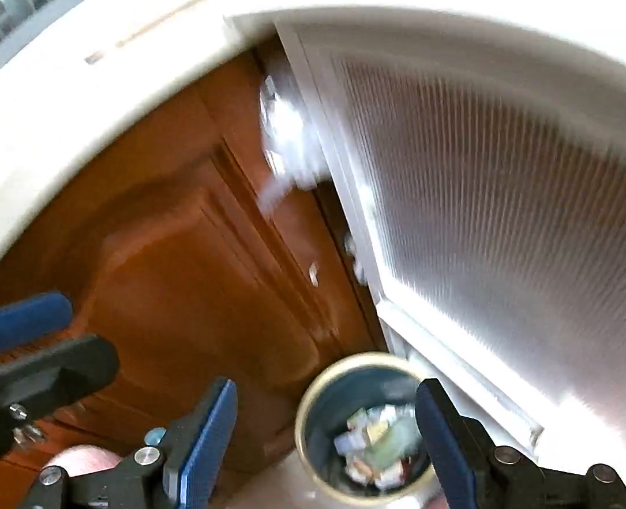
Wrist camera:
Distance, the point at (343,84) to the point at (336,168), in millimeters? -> About 87 mm.
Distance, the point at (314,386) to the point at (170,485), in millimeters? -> About 506 mm.
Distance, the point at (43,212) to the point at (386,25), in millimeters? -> About 225 mm.
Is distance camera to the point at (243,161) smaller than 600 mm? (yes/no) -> Yes.
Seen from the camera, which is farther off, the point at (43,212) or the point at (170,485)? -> The point at (43,212).
